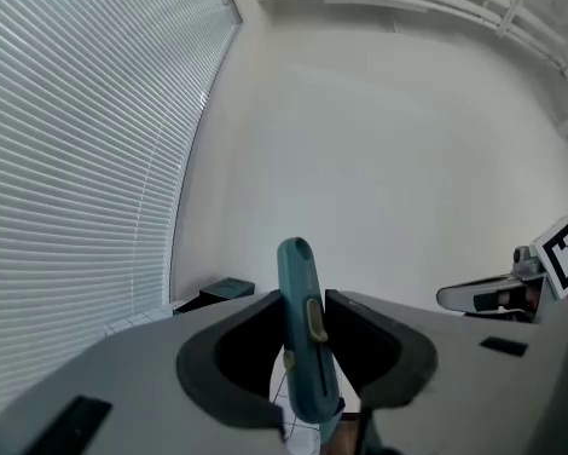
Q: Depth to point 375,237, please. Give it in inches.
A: ~30.8 in
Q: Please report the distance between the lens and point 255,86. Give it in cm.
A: ~98.6 cm
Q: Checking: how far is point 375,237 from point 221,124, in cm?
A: ~96.5 cm
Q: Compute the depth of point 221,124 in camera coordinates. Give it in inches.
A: ~33.7 in
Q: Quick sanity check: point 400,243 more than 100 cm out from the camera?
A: nope
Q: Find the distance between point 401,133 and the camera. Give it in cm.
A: ~77.1 cm
